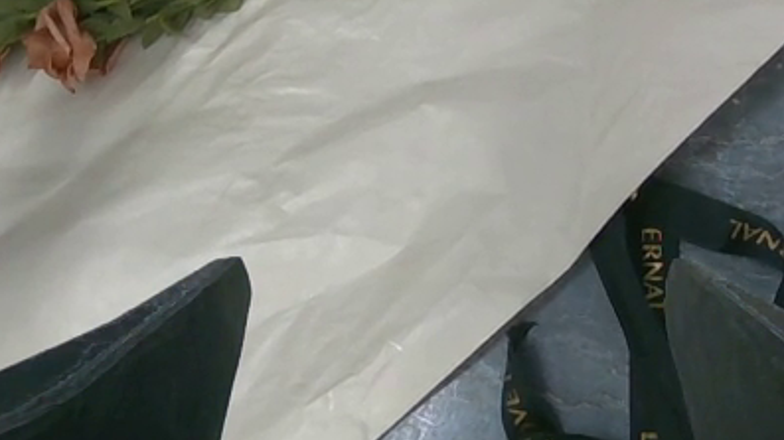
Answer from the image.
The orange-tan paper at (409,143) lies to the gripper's left.
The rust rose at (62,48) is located 41.4 centimeters from the end effector's fingertips.
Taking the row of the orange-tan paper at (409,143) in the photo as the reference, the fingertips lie below it.
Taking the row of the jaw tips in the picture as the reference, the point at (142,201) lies above it.
